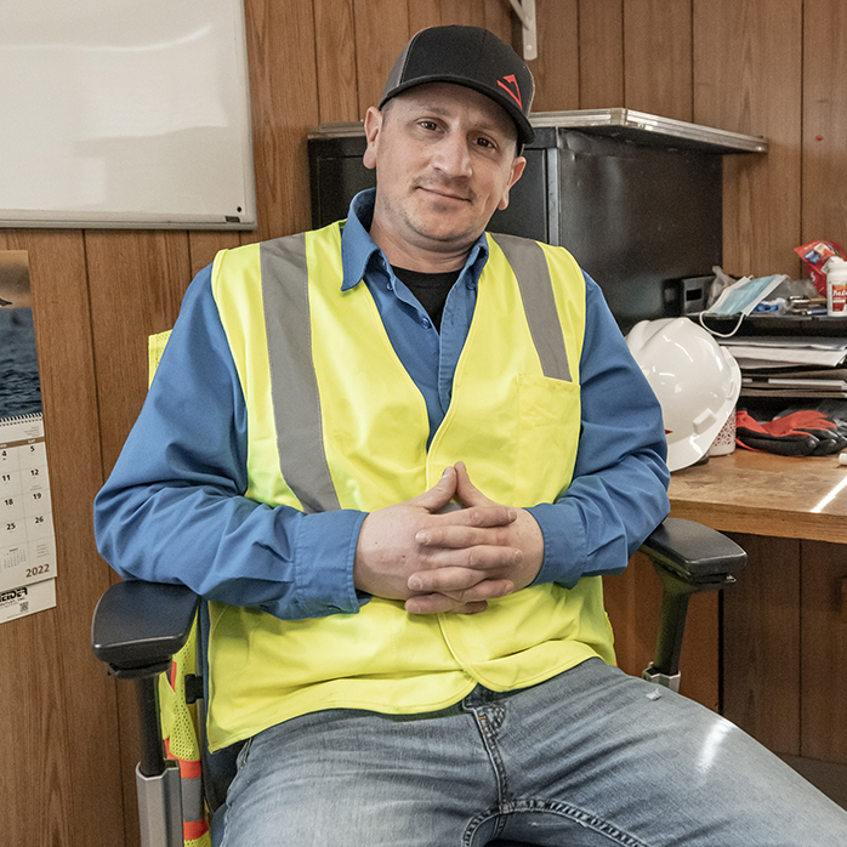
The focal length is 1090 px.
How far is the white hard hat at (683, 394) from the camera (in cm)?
186.5
